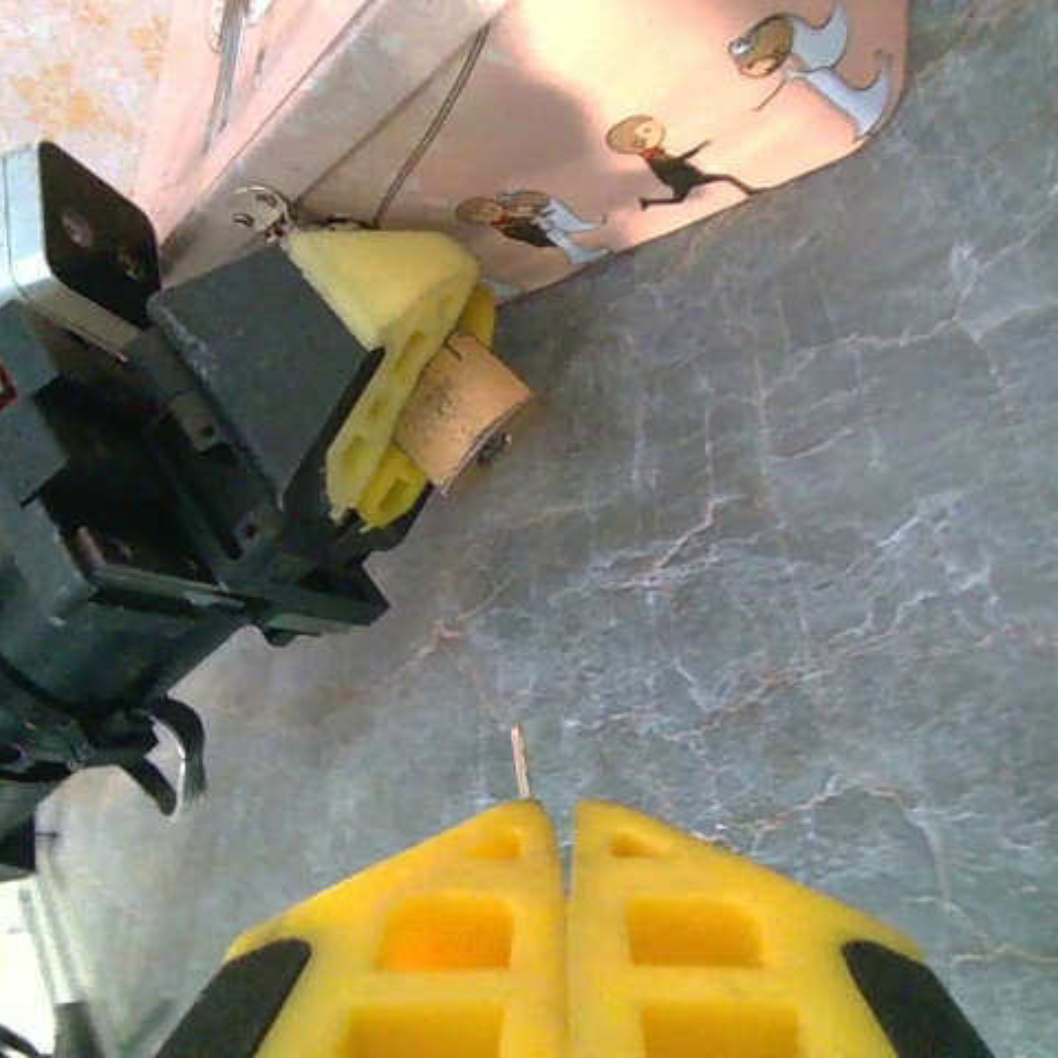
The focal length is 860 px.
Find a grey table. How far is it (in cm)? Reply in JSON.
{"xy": [964, 552], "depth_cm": 13.3}
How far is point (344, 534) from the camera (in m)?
0.20
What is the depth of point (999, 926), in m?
0.12
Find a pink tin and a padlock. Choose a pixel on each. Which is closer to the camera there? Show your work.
Pink tin: pixel (587, 109), depth ≈ 15.9 cm
Padlock: pixel (463, 408), depth ≈ 18.6 cm
Comparison: 15.9 < 18.6
Closer: pink tin
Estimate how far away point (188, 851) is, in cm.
38.1
